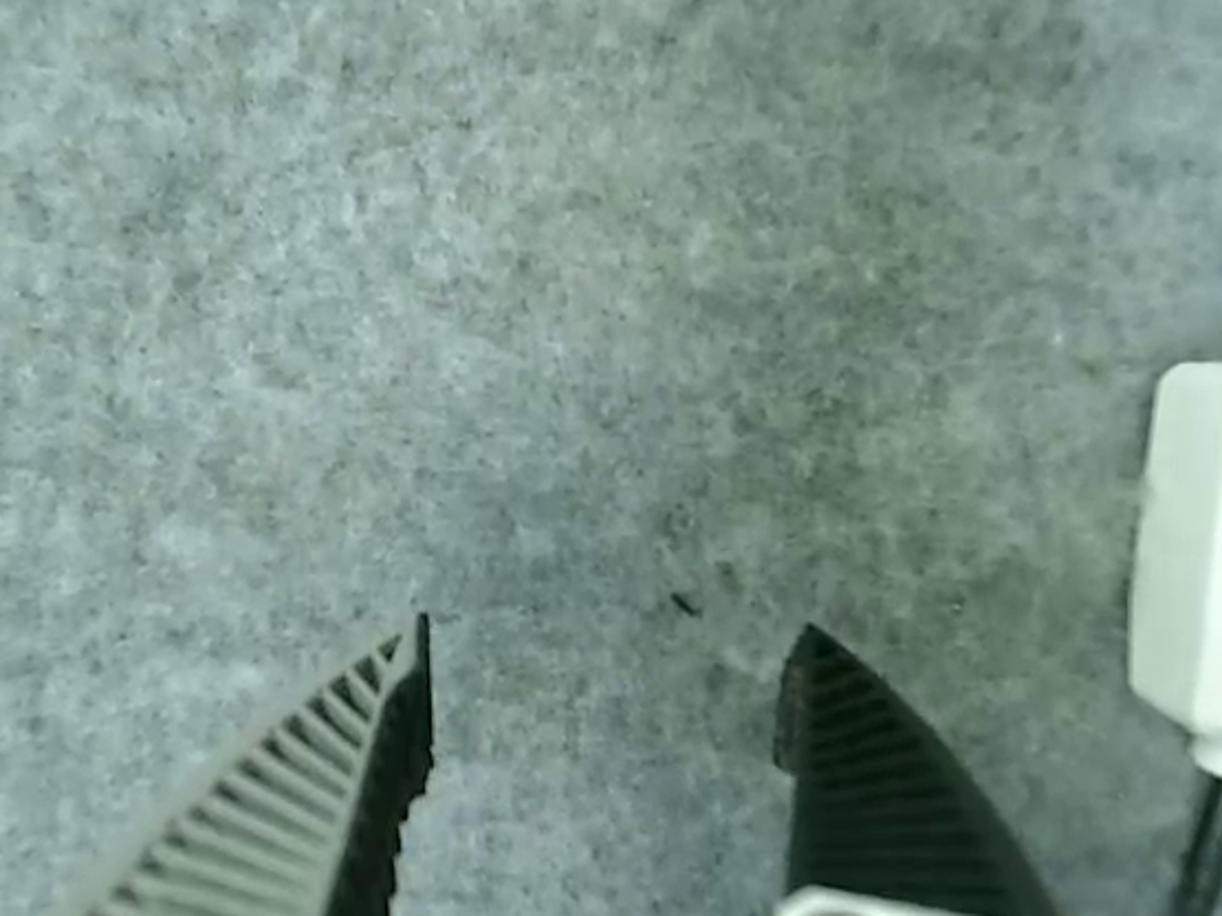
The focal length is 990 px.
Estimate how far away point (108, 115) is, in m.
0.14
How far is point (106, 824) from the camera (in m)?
0.14
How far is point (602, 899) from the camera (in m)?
0.14
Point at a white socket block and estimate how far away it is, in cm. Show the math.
Pixel: (1192, 547)
Opposite edges: (1188, 364), (1188, 727)
Apparent size = 727 - 364 = 363 px
Real size ≈ 5.0 cm
Depth = focal length * real size / apparent size = 990 * 5.0 / 363 = 13.6 cm
